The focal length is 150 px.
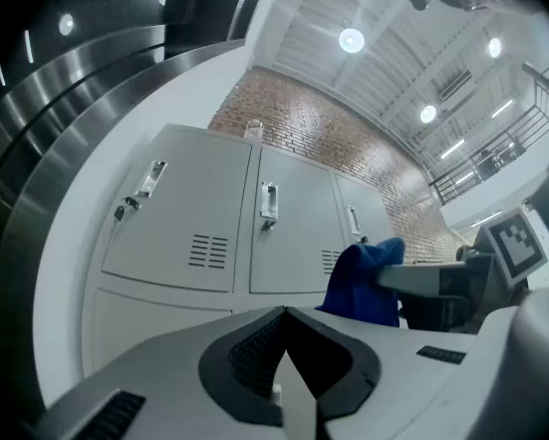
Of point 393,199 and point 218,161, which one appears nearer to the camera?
point 218,161

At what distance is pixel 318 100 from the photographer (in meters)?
2.279

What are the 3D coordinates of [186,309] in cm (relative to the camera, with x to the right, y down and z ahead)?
(-14.5, 14.2, 20.5)

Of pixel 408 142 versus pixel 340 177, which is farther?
pixel 408 142

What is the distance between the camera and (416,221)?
1619mm

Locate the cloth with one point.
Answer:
(362, 279)

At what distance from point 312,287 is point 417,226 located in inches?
90.52

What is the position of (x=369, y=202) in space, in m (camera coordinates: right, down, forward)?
(0.378, -0.077, 0.537)

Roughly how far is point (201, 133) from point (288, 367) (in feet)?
1.952

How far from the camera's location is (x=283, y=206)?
36.7 cm

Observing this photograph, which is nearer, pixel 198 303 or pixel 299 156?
pixel 198 303

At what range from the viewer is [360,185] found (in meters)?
0.563

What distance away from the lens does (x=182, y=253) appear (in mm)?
242

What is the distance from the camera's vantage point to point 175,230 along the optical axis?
25.5 centimetres

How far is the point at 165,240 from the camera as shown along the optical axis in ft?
0.790

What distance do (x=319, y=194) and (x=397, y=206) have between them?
5.688 feet

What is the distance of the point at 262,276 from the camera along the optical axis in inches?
10.75

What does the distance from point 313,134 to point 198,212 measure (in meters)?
1.621
